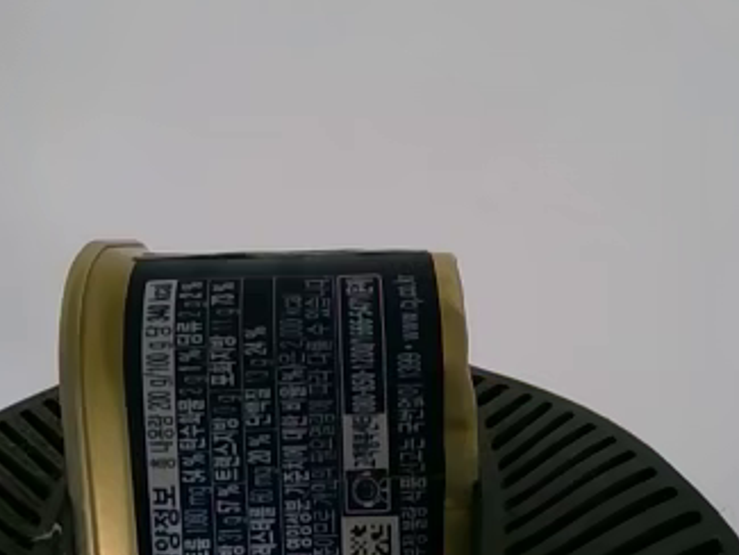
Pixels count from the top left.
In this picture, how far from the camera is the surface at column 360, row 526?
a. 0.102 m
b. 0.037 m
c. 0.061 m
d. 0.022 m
a
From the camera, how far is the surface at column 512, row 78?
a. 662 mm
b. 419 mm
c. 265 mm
a
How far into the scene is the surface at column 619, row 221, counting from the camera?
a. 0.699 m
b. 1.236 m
a
